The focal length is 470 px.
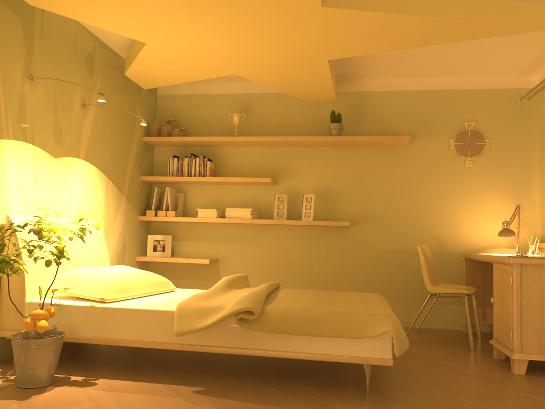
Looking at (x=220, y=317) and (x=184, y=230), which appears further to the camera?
(x=184, y=230)

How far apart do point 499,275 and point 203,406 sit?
7.33 ft

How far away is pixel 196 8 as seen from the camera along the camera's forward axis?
2824mm

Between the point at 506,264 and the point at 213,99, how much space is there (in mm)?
3228

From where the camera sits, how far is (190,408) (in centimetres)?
220

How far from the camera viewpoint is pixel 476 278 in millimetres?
4271

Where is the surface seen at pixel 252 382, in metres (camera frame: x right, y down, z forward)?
(-0.11, 0.99, 2.62)

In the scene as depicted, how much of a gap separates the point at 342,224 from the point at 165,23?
2.32 meters

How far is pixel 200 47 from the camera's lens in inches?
134

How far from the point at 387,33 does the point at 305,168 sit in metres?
1.90

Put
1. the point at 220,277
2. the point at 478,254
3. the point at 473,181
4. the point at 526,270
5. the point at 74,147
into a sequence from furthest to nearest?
the point at 220,277 > the point at 473,181 > the point at 478,254 > the point at 74,147 > the point at 526,270

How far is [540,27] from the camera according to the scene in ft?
9.59

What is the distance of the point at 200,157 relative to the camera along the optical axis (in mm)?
4732

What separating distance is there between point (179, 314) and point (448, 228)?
2948mm

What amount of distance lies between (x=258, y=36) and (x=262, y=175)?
6.07 feet

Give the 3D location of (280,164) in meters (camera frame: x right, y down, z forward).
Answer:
(0.08, -0.40, 4.81)

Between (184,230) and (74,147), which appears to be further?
(184,230)

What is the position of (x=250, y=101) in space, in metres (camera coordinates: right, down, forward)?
(-0.23, -1.07, 4.91)

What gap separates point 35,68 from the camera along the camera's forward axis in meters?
3.13

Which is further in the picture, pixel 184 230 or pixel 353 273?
pixel 184 230

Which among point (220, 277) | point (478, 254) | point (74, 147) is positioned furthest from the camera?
point (220, 277)

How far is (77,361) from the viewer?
9.60 ft

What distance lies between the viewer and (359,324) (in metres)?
2.41
